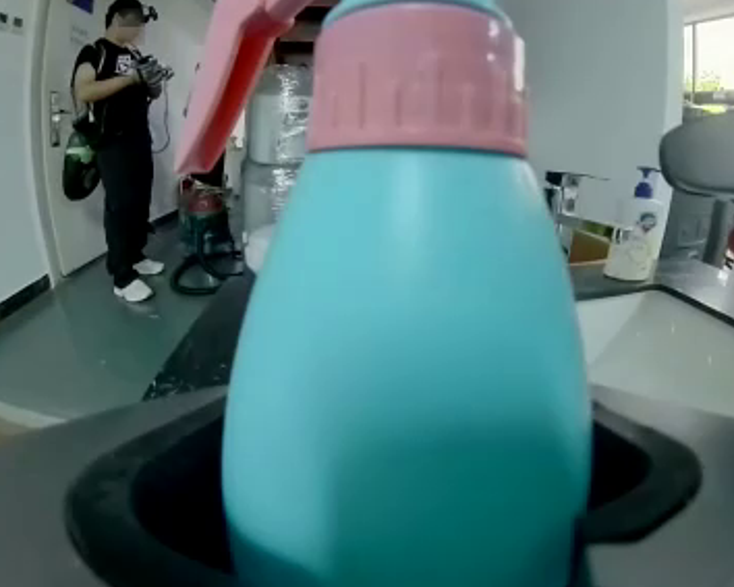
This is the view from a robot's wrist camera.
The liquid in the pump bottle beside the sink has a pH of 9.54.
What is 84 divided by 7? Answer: 12
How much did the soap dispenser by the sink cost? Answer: Can't tell from the photo.
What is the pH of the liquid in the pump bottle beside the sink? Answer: pH 9.54
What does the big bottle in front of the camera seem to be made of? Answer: It seems to be made of plastic.
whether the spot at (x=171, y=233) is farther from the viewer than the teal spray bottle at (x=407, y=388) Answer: Yes
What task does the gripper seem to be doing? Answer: It seems to be reaching for or gripping a bottle near a sink.
